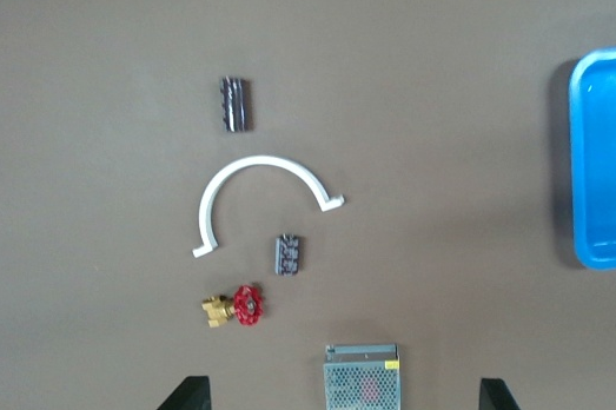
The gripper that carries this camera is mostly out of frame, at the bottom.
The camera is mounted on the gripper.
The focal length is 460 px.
Would you say the white curved clamp is left or right of the gripper?
Answer: left
Measured only along the gripper's pointing direction, how far away from the fingertips is the white curved clamp? Give it in metres. A rough figure will do. Just the number.
Answer: 0.41
